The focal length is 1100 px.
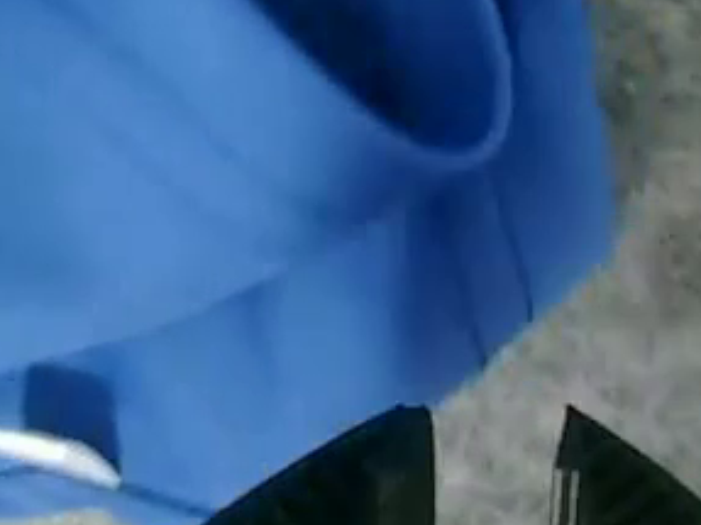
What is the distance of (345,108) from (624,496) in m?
0.052

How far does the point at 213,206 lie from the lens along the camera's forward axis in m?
0.136

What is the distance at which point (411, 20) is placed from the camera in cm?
11.8

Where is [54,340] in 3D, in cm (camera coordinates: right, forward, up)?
(-3.8, 14.9, -1.0)

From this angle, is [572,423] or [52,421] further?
[52,421]

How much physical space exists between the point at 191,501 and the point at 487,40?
0.081m

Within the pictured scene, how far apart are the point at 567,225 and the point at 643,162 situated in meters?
0.012

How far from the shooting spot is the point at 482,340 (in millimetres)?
140

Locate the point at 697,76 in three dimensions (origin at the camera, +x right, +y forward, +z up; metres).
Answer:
(0.038, 0.116, 0.020)

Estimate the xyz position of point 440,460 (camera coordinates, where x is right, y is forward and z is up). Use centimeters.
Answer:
(1.2, 15.2, -2.7)

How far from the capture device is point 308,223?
0.439 feet

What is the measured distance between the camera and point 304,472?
119 millimetres

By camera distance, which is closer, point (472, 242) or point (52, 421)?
point (472, 242)

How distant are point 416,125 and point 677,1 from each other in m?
0.032

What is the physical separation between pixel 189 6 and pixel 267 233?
28 millimetres

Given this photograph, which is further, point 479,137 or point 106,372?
point 106,372

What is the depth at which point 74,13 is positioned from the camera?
124 millimetres

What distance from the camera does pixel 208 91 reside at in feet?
0.422

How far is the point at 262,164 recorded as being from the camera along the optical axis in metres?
0.131

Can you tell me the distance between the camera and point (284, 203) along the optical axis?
133 millimetres

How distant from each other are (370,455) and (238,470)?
0.123ft
